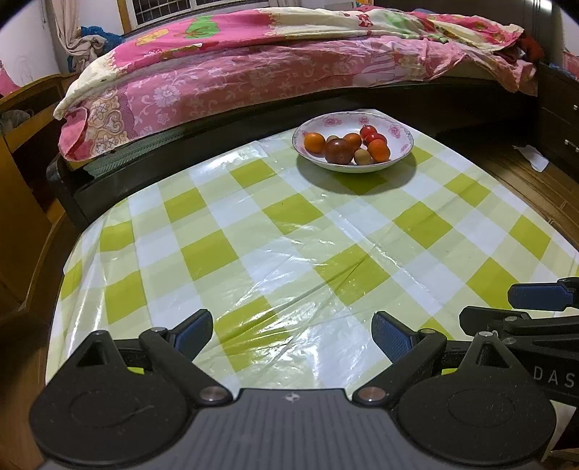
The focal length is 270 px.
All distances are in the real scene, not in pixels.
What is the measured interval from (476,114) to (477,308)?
88.3 centimetres

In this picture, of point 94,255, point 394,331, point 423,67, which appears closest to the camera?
point 394,331

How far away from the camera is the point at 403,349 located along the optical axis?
0.101 m

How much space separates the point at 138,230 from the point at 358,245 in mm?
290

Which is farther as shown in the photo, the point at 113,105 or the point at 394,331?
the point at 113,105

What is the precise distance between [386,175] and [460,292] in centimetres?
19.5

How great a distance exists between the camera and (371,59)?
434 mm

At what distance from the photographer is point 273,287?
25.5 centimetres

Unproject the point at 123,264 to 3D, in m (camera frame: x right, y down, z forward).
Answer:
(-0.211, 0.017, 0.291)

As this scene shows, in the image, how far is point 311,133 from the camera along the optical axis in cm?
37.9

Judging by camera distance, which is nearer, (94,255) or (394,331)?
(394,331)

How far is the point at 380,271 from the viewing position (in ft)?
0.828

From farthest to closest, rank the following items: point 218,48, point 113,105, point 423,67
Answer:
point 423,67
point 218,48
point 113,105

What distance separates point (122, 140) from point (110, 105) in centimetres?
6.9

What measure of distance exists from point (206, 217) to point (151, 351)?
0.279 meters

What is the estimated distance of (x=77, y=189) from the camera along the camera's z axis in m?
0.350

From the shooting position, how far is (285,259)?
0.906 feet

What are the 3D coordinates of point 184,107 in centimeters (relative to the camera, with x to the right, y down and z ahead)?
(-17.4, -23.1, 36.5)

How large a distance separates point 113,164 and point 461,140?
1.207 m

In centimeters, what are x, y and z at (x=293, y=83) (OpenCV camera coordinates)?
(0.2, -30.2, 42.0)

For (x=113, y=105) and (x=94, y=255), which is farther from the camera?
(x=113, y=105)

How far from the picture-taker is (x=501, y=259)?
23.2 centimetres

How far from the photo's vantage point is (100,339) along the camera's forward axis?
7.4cm
